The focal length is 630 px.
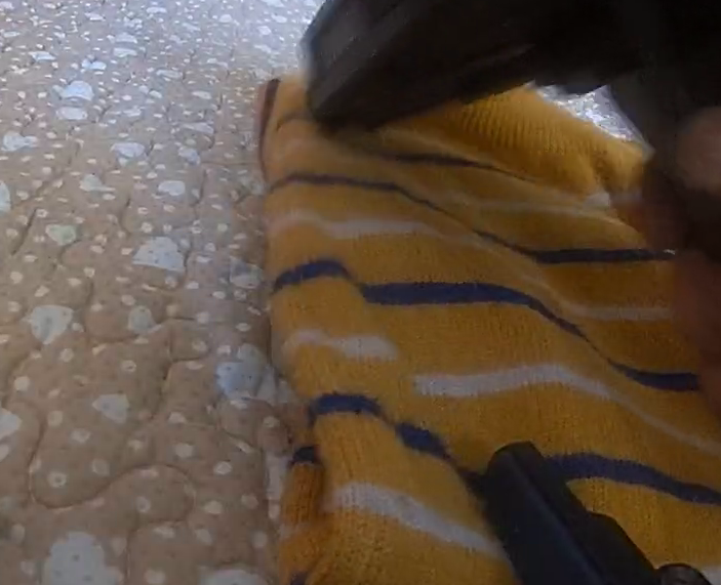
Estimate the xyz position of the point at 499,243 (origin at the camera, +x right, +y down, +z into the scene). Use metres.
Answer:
(0.039, -0.013, 0.171)

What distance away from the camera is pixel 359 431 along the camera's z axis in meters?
0.102

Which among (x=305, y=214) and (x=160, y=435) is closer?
(x=160, y=435)

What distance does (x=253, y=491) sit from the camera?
0.379 feet

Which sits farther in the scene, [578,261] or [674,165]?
[578,261]

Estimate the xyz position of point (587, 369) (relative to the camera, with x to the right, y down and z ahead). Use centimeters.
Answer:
(5.3, 1.8, 13.8)

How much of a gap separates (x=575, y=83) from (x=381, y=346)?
0.209 ft

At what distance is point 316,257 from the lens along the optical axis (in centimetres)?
13.8

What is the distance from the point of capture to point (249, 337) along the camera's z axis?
0.500 feet

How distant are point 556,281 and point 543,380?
0.171 ft

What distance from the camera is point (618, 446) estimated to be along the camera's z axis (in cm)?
12.2

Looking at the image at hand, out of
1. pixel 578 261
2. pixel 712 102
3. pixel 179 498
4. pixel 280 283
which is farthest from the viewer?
pixel 578 261

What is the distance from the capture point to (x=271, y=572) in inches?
4.02

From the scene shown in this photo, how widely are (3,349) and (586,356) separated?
0.133 meters

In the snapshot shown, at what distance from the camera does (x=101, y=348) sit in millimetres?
133

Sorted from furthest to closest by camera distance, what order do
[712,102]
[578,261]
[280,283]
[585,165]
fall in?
[585,165]
[578,261]
[280,283]
[712,102]

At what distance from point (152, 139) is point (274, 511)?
0.161m

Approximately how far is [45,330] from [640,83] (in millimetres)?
134

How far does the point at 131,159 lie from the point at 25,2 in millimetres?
213

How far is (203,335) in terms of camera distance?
0.148 meters

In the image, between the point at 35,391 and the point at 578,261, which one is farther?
the point at 578,261

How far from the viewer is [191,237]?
179 mm

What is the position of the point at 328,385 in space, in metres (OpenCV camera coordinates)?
(-0.005, 0.016, 0.110)
